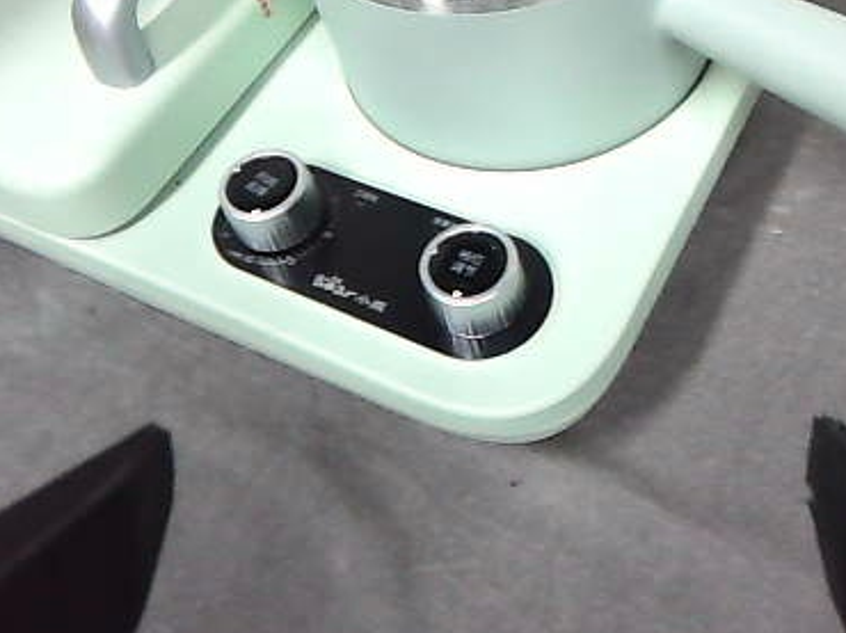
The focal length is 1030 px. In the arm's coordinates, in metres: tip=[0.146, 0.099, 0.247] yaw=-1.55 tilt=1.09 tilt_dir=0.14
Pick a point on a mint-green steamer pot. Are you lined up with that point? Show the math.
Mint-green steamer pot: at (504, 5)
Going straight down, the gripper lands: below the image
Gap right in the image ≈ -0.016 m
Gap up in the image ≈ 0.195 m
Image right, in the arm's axes = (cos(yaw), sin(yaw)) = (cos(-1.55), sin(-1.55)) = (0.021, -1.000)
Image up, in the arm's axes = (-sin(yaw), cos(yaw)) = (1.000, 0.021)
Move = gap right · image right + gap up · image up = -0.016 · (0.021, -1.000) + 0.195 · (1.000, 0.021) = (0.195, 0.020) m
Goal = tip + move = (0.146, 0.099) + (0.195, 0.020) = (0.341, 0.119) m
Length of the move = √(0.195² + 0.020²) = 0.196 m
Lined up (within 0.02 m)? 0.196 ≥ 0.02, so no
